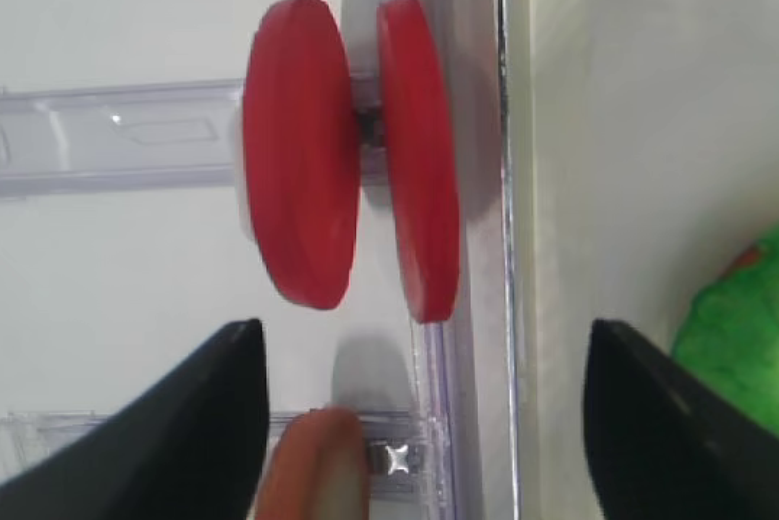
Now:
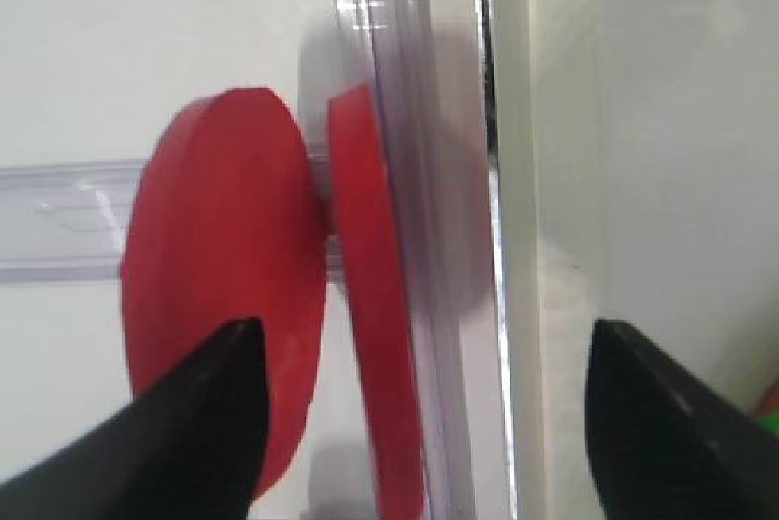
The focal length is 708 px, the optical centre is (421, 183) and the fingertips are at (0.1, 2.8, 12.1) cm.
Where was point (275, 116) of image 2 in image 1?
[331, 31]
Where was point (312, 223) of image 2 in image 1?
[351, 132]
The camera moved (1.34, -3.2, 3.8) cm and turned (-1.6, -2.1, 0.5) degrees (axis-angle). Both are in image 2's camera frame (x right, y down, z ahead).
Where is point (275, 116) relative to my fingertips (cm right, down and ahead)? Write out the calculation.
Same point in image 1: (331, 31)
Lens distortion: small
Corrected for the turn = (331, 31) rotated by (1.6, 2.1, -0.5) degrees = (355, 12)
Parallax in y = 12 − 116 = -104 px
Pixels from centre = 12 − 183 = -171 px
Depth = (focal length × move down − pixels from centre × move ahead) / parallax = (708 × (-3.2) − (-171) × 3.8) / (-104) = (-2265.6 − (-649.8)) / (-104) = -1615.8 / (-104) = 15.5 cm
Right of the camera = (x − centre x) × depth / focal length = (275 − 421) × 15.5 / 708 = -3.2 cm
Down from the camera = (y − centre y) × depth / focal length = (116 − 183) × 15.5 / 708 = -1.5 cm
Offset = (right, down, depth) − fingertips = (-3.2, -1.5, 15.5) − (0.1, 2.8, 12.1) = (-3.3, -4.3, 3.4) cm
Between the fingers? no
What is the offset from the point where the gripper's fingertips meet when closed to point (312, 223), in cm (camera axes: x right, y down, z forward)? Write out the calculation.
Same point in image 1: (351, 132)
Lens distortion: small
Corrected for the turn = (351, 132) rotated by (1.6, 2.1, -0.5) degrees = (376, 113)
Parallax in y = 113 − 223 = -110 px
Pixels from centre = 113 − 183 = -70 px
Depth = (focal length × move down − pixels from centre × move ahead) / parallax = (708 × (-3.2) − (-70) × 3.8) / (-110) = (-2265.6 − (-266)) / (-110) = -1999.6 / (-110) = 18.2 cm
Right of the camera = (x − centre x) × depth / focal length = (312 − 421) × 18.2 / 708 = -2.8 cm
Down from the camera = (y − centre y) × depth / focal length = (223 − 183) × 18.2 / 708 = 1.0 cm
Offset = (right, down, depth) − fingertips = (-2.8, 1.0, 18.2) − (0.1, 2.8, 12.1) = (-2.9, -1.8, 6.1) cm
Between the fingers? no
